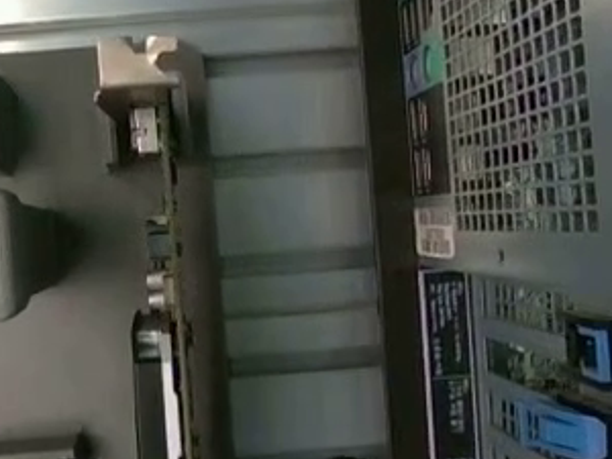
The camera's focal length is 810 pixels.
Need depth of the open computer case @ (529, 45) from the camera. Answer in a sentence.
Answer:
I'd say 21.7 cm.
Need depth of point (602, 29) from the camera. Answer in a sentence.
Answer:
I'd say 18.1 cm.
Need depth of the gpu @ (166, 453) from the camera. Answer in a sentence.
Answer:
I'd say 23.5 cm.
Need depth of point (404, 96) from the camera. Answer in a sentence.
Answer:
I'd say 31.3 cm.
